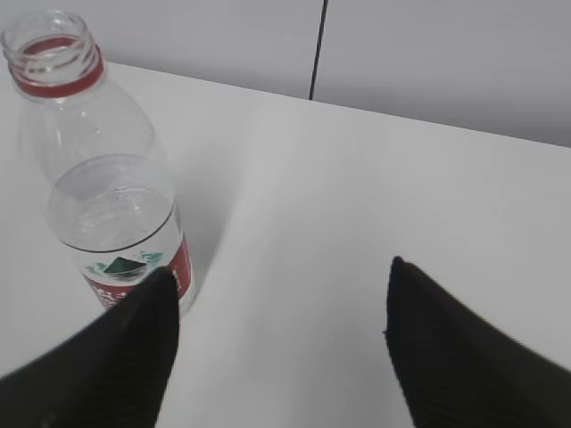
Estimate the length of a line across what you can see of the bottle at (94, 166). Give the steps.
Actual span ~ 5.1 cm
Opposite edges: (49, 182), (158, 144)
Apparent span = sqrt((158 - 49)**2 + (182 - 144)**2) = 115 px
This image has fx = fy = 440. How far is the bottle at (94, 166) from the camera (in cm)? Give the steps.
Depth = focal length * actual span / apparent span = 440 * 5.1 / 115 = 19.5 cm
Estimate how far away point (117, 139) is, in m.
0.193
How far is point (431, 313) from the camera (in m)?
0.096
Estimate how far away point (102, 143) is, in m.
0.189
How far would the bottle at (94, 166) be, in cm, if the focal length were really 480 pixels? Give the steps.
Depth = focal length * actual span / apparent span = 480 * 5.1 / 115 = 21.3 cm
